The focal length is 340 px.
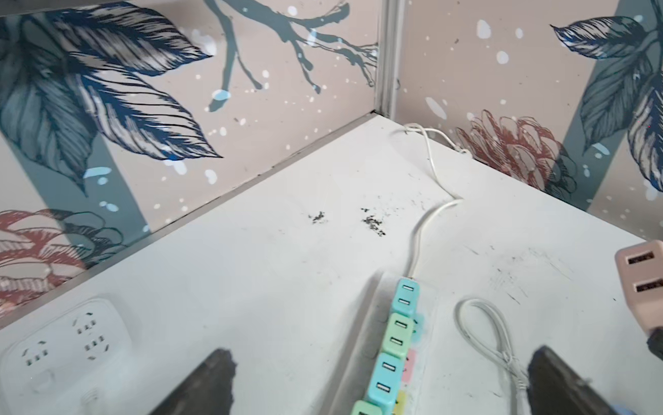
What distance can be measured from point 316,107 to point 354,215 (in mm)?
271

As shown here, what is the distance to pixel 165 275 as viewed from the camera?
0.514 meters

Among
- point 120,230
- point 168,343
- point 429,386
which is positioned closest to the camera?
point 429,386

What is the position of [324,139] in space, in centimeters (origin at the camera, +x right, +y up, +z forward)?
(-1.1, 14.8, 77.9)

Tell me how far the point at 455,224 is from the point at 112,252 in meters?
0.526

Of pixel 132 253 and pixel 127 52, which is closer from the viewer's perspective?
pixel 127 52

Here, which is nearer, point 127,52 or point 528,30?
point 127,52

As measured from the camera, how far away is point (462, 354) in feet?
1.345

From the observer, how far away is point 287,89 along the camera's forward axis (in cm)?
66.1

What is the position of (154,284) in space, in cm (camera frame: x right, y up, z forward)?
(-22.8, -9.0, 50.5)

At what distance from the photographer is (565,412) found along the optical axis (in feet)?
0.242

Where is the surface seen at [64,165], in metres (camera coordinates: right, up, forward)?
(-0.329, 0.054, 0.480)

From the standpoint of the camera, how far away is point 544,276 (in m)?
0.477

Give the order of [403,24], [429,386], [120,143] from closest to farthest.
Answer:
[429,386] < [120,143] < [403,24]

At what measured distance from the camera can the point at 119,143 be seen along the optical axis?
0.510 metres

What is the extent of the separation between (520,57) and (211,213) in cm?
59.6

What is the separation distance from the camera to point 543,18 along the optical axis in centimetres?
50.0

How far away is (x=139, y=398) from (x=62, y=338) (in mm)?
104

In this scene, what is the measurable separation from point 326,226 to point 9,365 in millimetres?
366

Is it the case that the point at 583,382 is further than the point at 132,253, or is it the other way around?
the point at 132,253

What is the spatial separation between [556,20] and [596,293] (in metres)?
0.401

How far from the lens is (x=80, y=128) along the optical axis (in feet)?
1.550

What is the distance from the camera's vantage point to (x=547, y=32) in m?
0.506
